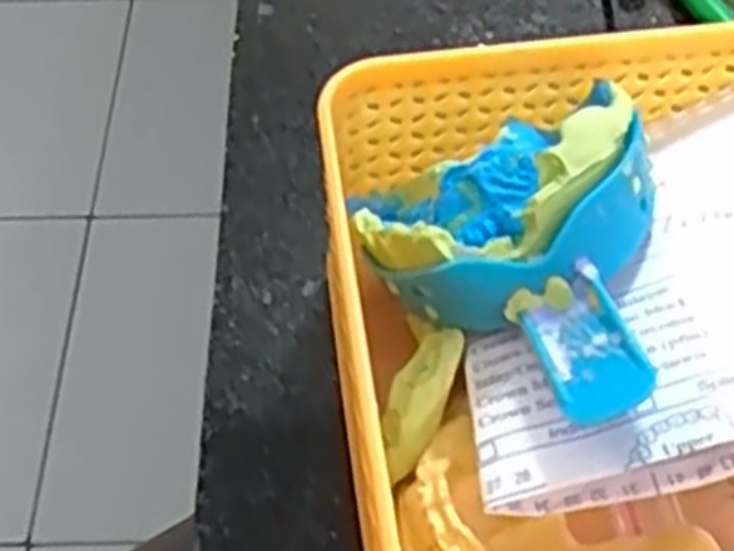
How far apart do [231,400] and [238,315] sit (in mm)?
26

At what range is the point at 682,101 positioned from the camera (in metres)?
0.271

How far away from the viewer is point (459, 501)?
224mm

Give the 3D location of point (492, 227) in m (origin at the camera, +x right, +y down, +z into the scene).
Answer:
(0.026, -0.010, 0.227)

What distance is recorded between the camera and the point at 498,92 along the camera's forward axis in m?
0.260

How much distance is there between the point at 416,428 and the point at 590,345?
0.041 m

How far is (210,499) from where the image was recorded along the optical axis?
0.837ft

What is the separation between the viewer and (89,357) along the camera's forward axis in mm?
1475

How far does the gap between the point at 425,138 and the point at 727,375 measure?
0.330ft

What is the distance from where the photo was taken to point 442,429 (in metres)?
0.227

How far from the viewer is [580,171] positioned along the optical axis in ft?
0.720

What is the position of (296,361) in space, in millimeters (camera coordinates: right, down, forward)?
(-18, 21, 277)

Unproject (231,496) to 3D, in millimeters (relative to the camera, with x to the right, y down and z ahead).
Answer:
(-31, 50, 255)

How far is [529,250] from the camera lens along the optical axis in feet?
0.717

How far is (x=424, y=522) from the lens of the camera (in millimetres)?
213
